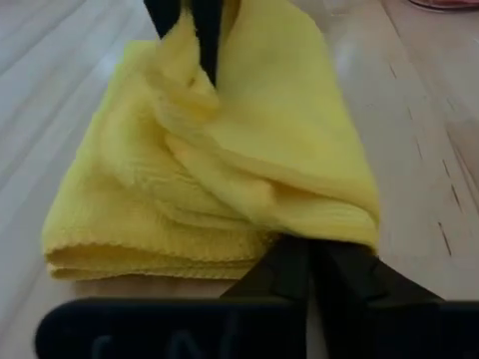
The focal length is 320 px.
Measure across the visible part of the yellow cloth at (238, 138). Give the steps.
True size ~ 10.4 cm
Edges: (63, 179), (348, 114)
Size in pixels = sqrt((348 - 63)**2 + (179 - 114)**2) = 292 px
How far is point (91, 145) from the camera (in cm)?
11.2
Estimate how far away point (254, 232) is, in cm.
10.2
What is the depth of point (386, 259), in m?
0.111
